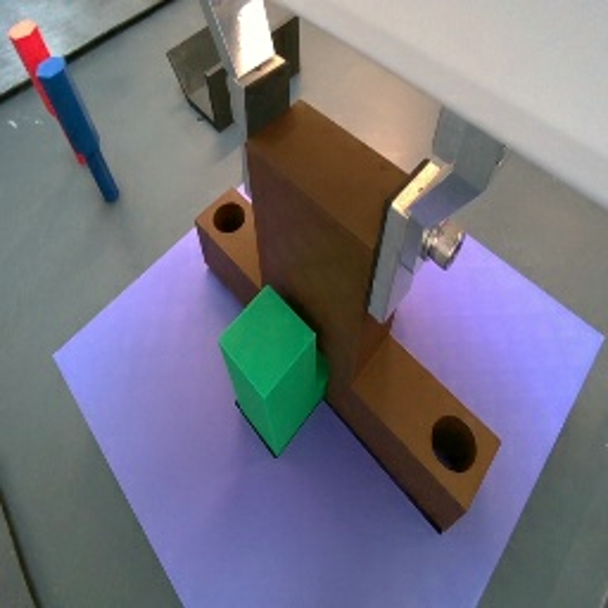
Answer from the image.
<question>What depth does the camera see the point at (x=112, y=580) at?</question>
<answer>The range from the camera to the point at (x=112, y=580) is 21.9 cm.</answer>
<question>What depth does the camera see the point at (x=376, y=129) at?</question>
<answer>The range from the camera to the point at (x=376, y=129) is 38.1 cm.</answer>
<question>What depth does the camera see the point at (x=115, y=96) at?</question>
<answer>The range from the camera to the point at (x=115, y=96) is 43.2 cm.</answer>
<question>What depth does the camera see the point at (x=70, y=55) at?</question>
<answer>The range from the camera to the point at (x=70, y=55) is 47.1 cm.</answer>
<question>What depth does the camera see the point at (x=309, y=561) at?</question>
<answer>The range from the camera to the point at (x=309, y=561) is 16.9 cm.</answer>
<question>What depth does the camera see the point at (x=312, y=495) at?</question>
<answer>The range from the camera to the point at (x=312, y=495) is 18.2 cm.</answer>
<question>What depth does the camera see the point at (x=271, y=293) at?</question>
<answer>Looking through the camera, the point at (x=271, y=293) is about 17.1 cm away.</answer>
